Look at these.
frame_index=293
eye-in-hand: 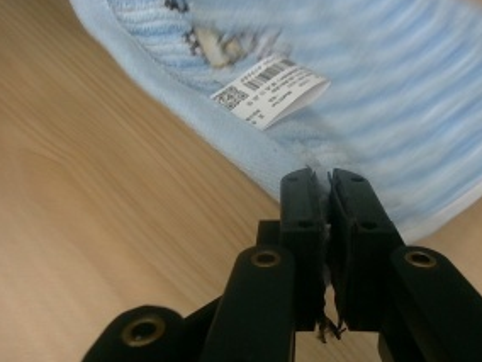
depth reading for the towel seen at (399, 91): 24.5 centimetres
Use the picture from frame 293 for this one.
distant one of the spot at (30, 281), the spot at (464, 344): the spot at (30, 281)
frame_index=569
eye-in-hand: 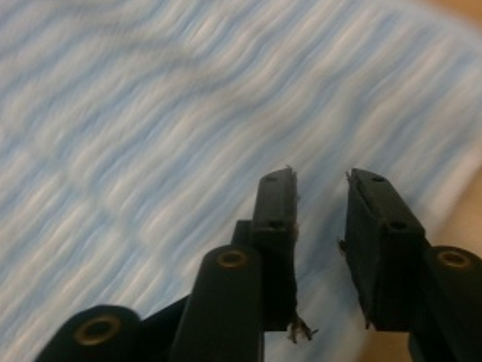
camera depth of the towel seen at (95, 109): 16.5 centimetres
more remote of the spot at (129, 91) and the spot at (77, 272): the spot at (129, 91)
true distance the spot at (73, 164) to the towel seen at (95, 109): 2.5 centimetres
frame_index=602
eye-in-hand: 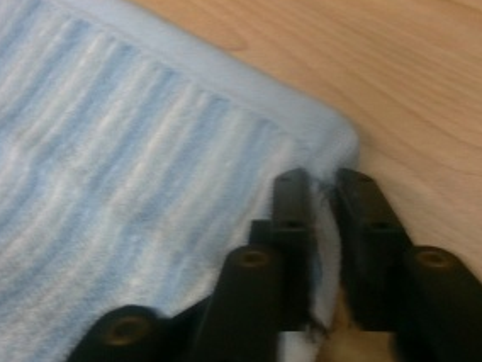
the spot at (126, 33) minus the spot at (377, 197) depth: 3.3 centimetres
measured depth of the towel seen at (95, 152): 10.6 centimetres
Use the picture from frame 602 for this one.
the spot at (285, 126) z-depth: 9.7 centimetres
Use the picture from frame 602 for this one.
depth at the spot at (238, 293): 6.4 centimetres
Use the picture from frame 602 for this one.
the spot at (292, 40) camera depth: 12.4 centimetres
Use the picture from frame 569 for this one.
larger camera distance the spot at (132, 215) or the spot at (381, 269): the spot at (132, 215)
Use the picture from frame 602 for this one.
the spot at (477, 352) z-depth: 4.7 centimetres
